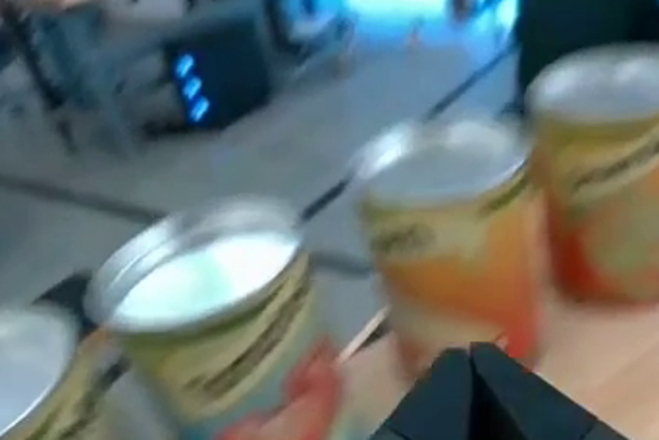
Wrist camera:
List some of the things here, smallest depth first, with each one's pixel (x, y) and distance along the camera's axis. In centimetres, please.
yellow tin can: [446, 209], 20.8 cm
black computer tower: [220, 76], 347.6 cm

